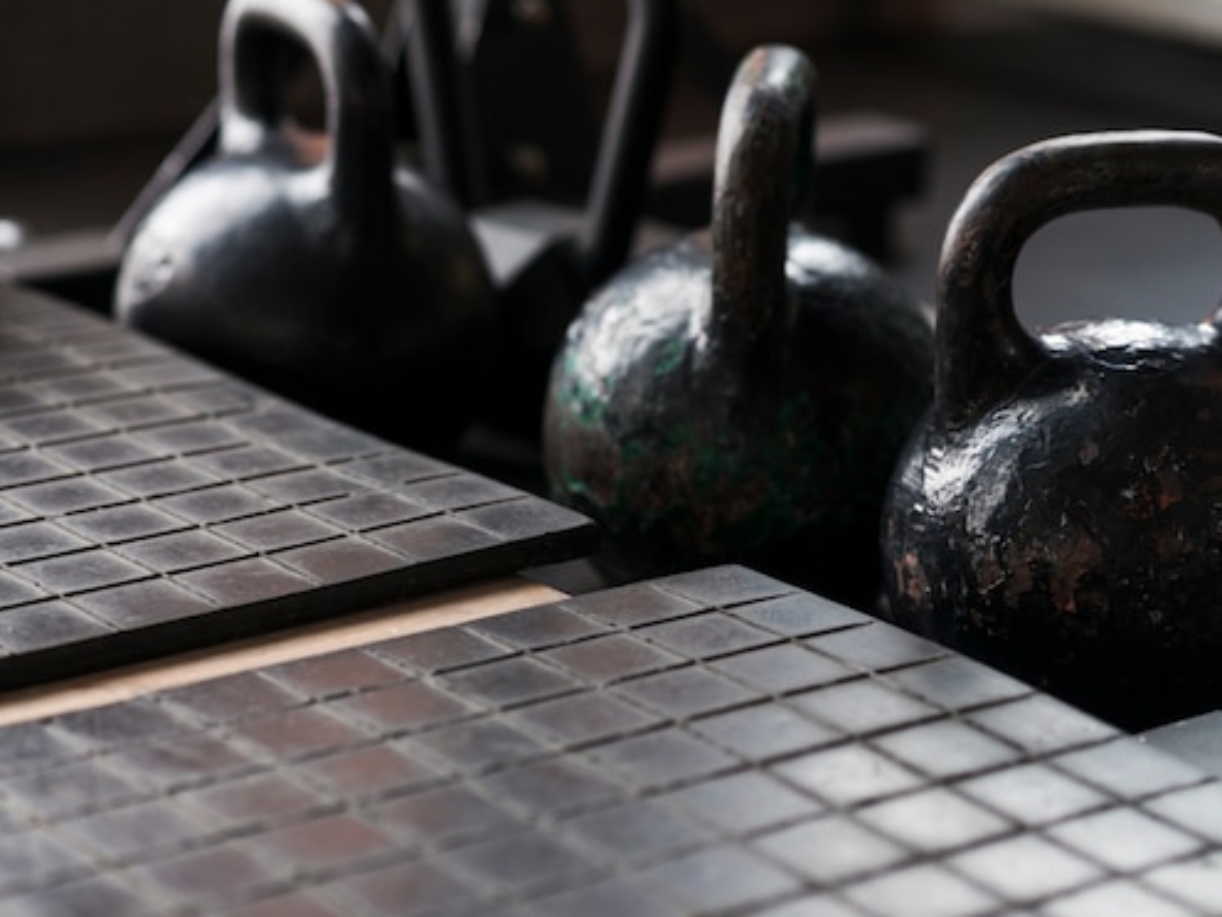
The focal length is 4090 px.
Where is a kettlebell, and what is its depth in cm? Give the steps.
Position in the image: (1119, 452)
Opposite edges: (1114, 136), (1124, 723)
Span in pixels = √((1124 − 1114)² + (723 − 136)²) = 587 px
Actual span ≈ 26.7 cm
Depth = focal length × actual span ÷ span in pixels = 4090 × 26.7 ÷ 587 = 186.0 cm
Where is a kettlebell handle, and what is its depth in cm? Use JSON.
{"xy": [1100, 186], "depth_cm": 186.2}
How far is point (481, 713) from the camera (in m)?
1.698
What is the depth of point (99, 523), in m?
1.953
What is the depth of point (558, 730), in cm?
168.1
